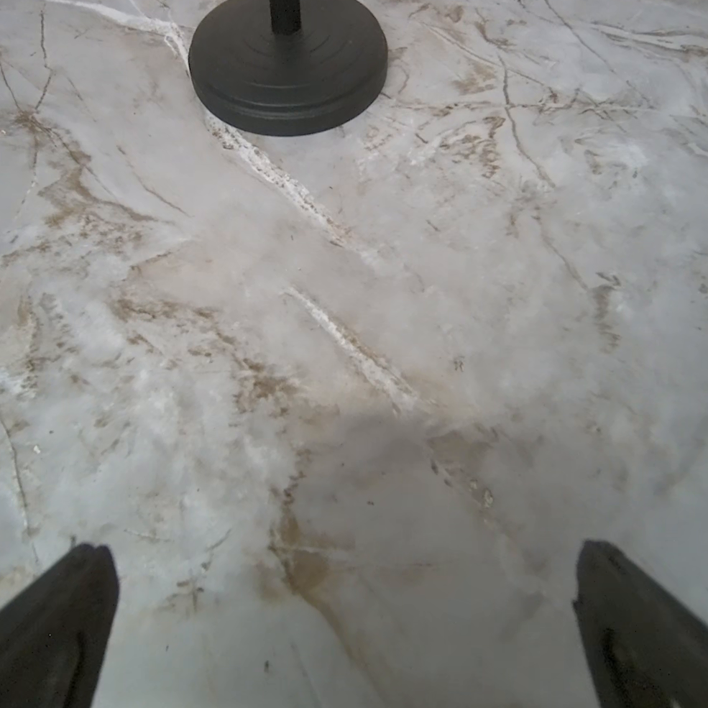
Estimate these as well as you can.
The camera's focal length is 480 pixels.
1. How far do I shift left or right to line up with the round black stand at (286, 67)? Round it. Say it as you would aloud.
Three centimetres to the left
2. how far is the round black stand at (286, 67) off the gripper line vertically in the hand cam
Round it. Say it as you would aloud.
Seven centimetres up
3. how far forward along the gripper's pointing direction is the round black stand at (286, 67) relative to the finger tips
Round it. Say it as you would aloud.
Twenty-one centimetres
